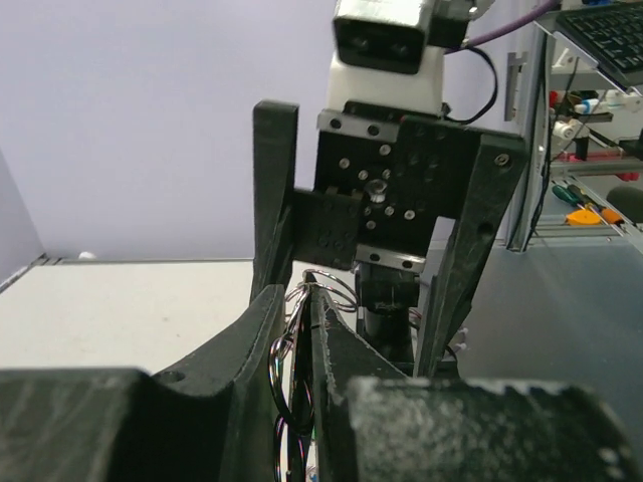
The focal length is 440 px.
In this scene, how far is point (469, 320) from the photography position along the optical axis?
26.08 inches

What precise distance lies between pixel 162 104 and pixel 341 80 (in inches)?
27.28

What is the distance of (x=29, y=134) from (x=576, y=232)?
3.697 ft

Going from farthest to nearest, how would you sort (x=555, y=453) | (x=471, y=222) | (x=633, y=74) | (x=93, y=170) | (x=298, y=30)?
(x=93, y=170) > (x=298, y=30) > (x=633, y=74) > (x=471, y=222) > (x=555, y=453)

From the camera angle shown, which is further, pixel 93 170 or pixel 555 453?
pixel 93 170

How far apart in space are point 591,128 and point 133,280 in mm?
1399

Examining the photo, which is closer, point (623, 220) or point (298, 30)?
point (298, 30)

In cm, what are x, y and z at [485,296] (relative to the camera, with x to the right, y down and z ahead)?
(26.9, 9.1, 71.4)

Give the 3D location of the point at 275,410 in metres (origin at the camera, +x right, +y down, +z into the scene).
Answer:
(-0.010, 0.036, 0.091)

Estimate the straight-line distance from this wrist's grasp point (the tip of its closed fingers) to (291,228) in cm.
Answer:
9.0

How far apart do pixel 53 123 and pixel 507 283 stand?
2.989 feet

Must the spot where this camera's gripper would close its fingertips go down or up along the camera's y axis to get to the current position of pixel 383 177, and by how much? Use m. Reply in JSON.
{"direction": "up", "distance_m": 0.054}

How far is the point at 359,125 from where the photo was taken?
0.224 meters

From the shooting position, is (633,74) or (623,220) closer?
(633,74)

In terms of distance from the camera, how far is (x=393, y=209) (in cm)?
24.5

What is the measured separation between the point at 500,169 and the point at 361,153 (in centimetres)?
7.1

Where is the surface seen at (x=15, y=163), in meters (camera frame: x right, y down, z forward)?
(-0.650, -0.165, 0.905)

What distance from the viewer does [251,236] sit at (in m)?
0.931

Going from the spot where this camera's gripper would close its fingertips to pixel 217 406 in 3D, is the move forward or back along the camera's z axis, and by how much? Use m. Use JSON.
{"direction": "back", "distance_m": 0.107}

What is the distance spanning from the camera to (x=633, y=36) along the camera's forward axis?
572 mm

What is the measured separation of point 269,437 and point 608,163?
1.412 meters

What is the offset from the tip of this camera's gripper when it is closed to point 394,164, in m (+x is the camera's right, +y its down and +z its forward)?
(0.046, -0.059, 0.080)

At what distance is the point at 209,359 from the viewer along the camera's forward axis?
0.273 ft

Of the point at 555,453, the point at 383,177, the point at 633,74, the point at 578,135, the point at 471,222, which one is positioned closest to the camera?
the point at 555,453

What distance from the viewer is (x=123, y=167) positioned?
883 mm

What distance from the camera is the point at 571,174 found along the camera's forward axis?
1.209m

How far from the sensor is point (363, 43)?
0.197 m
